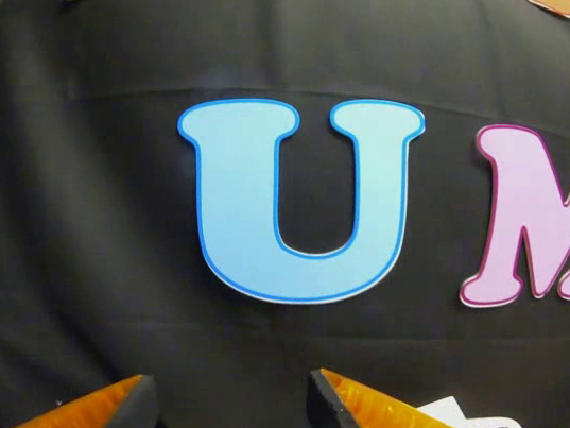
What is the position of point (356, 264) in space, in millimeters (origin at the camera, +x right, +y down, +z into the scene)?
(95, 74, 435)

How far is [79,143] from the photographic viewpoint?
1.395 ft

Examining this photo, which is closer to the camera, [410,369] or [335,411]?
[335,411]

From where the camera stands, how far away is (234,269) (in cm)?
43.7

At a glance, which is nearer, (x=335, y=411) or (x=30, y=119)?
(x=335, y=411)

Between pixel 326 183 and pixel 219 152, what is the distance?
0.472ft

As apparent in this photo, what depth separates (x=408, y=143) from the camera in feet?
1.381

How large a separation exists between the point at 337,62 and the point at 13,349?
0.786 meters

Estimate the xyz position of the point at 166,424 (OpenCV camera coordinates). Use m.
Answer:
(-0.195, 0.422, 0.465)

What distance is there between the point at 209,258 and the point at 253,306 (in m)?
0.095

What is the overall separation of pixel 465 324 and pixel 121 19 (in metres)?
0.745

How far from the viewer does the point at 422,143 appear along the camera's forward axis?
422mm

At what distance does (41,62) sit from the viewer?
411mm

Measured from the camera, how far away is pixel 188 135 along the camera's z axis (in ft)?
1.393

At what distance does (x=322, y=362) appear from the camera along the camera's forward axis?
44.9cm

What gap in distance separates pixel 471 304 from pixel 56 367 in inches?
28.10

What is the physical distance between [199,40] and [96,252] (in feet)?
1.245

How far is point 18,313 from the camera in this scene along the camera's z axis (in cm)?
44.4

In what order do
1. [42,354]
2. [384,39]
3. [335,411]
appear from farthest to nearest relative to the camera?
[42,354] → [384,39] → [335,411]

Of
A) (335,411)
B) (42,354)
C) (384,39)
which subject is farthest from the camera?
(42,354)

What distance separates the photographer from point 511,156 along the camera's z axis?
414 mm

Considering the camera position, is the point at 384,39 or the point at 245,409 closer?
the point at 384,39

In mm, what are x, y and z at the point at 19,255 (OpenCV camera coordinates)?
(-440, 73, 437)
